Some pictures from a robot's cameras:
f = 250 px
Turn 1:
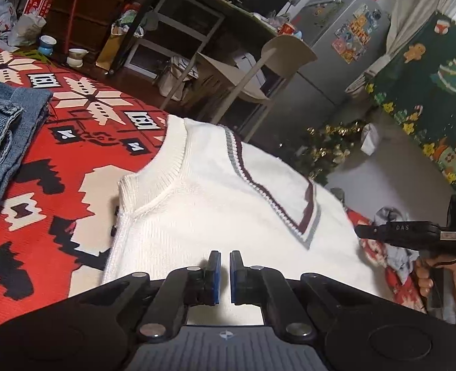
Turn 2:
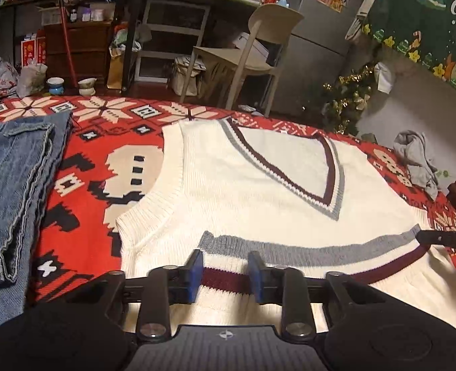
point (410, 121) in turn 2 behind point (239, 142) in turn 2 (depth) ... 82.5 cm
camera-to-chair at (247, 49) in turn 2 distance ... 92.7 cm
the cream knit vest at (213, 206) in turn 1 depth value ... 21.5 cm
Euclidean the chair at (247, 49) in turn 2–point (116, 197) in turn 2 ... 94.1 cm
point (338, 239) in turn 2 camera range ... 22.9 cm
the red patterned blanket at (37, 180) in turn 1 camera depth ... 13.3 cm
